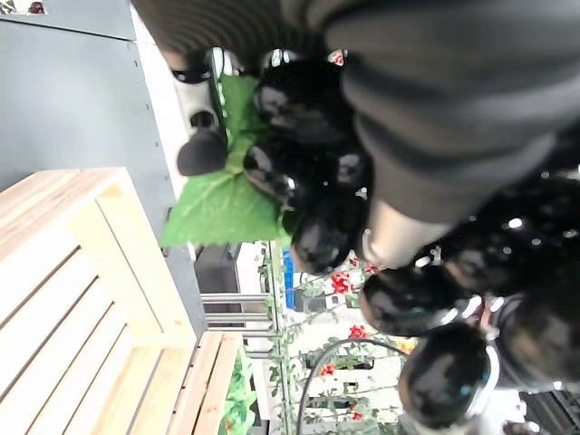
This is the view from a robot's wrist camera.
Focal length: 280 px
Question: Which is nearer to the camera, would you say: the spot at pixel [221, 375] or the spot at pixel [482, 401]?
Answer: The spot at pixel [482, 401]

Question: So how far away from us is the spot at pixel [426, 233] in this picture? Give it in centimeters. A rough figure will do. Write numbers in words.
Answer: Seven centimetres

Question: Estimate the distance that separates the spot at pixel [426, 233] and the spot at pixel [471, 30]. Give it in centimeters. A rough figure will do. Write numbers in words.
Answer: Four centimetres

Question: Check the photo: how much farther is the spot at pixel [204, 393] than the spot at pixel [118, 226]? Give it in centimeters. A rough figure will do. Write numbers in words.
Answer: Thirty-one centimetres

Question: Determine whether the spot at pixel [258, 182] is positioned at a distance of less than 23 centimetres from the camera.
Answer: Yes

